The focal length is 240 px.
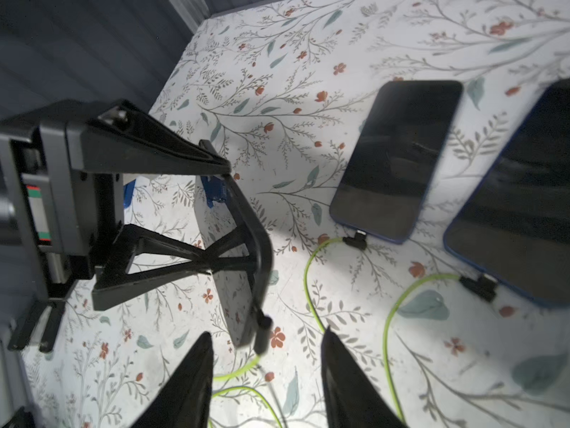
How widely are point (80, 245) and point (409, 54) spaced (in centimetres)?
33.2

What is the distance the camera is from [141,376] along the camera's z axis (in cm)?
26.4

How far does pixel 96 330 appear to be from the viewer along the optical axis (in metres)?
0.320

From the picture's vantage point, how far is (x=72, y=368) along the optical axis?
0.313 metres

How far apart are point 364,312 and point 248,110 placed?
29.0 centimetres

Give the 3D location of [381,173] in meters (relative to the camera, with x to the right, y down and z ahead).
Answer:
(0.087, -0.035, 0.225)

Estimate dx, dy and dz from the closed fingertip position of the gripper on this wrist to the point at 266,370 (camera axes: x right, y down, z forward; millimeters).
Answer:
(-12, 79, 117)

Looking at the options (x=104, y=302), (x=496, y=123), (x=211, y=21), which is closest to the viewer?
(x=104, y=302)

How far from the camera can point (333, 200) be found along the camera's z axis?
0.773ft

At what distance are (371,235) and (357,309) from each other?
0.193 feet

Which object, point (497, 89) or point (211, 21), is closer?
point (497, 89)

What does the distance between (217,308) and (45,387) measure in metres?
0.308

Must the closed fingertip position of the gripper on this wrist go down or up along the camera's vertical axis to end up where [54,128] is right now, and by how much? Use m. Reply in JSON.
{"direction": "up", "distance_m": 0.082}

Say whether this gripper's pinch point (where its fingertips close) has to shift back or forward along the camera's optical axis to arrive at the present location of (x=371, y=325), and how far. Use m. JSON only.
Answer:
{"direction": "forward", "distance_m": 0.097}

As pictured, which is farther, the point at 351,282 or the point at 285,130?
the point at 285,130

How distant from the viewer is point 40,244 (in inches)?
4.50

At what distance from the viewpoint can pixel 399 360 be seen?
178 mm

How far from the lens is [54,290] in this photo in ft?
0.435

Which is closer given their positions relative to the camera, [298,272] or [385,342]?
[385,342]

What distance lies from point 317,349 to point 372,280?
0.070 meters

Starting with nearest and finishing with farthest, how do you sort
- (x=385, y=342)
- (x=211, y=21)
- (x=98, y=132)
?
(x=98, y=132) < (x=385, y=342) < (x=211, y=21)

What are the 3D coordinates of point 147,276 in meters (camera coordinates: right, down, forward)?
(-0.092, 0.039, 0.155)

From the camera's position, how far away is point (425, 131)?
8.69 inches

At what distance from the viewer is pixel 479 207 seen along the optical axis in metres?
0.186

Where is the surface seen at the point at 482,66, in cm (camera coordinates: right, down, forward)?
(18.0, -12.6, 22.8)

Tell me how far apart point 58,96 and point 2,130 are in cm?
46.8

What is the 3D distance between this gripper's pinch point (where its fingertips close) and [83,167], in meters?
0.108
